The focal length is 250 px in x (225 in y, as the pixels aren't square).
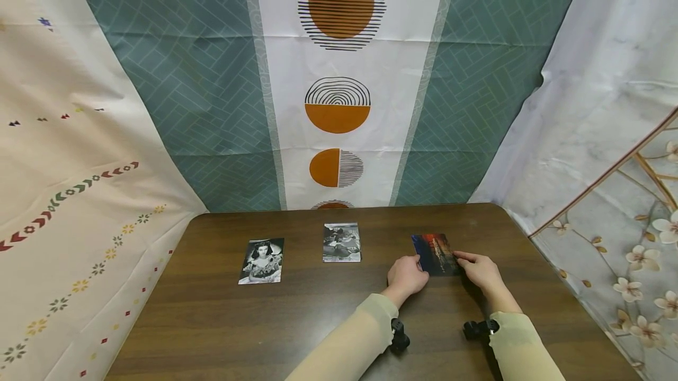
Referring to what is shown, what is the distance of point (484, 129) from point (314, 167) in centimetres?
45.8

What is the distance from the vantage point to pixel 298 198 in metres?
0.771

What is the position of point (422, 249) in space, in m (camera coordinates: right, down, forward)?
(0.219, 0.177, 0.686)

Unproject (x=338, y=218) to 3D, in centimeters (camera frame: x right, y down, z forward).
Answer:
(-1.4, 9.5, 78.1)

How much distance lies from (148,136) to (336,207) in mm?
518

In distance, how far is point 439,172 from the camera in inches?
29.07

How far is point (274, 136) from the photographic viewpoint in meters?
0.615

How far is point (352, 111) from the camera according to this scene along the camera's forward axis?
0.592m

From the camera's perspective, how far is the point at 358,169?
712mm

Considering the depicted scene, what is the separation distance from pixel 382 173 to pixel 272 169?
1.031ft

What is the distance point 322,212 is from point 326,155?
9.02 inches

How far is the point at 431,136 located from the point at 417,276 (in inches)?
15.25

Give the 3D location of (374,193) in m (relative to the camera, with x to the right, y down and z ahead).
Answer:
(0.101, 0.007, 0.775)

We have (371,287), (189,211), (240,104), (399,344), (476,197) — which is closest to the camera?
(399,344)

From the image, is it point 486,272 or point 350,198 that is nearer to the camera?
point 486,272

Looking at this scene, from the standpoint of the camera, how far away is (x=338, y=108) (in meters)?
0.587

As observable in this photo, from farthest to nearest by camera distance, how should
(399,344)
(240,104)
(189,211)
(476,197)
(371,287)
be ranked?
(476,197), (189,211), (371,287), (240,104), (399,344)

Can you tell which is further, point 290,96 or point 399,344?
point 290,96

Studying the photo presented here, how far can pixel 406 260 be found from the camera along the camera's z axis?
1.931 ft

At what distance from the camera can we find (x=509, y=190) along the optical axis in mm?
771

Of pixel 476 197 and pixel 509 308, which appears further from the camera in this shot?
pixel 476 197

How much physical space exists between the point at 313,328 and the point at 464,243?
1.530 ft

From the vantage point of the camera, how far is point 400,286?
0.507 metres
